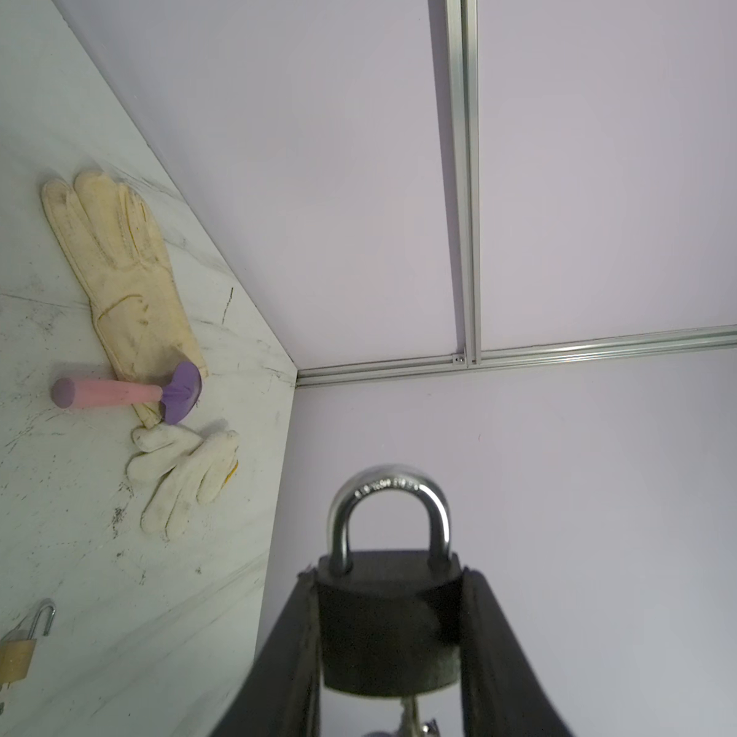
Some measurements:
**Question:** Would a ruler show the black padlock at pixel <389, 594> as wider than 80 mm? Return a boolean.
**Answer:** false

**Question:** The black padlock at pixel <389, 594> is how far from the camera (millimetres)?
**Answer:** 87

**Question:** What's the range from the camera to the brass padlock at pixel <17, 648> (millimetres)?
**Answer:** 309

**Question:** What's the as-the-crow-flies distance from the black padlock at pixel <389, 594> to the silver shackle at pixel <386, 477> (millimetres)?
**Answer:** 22

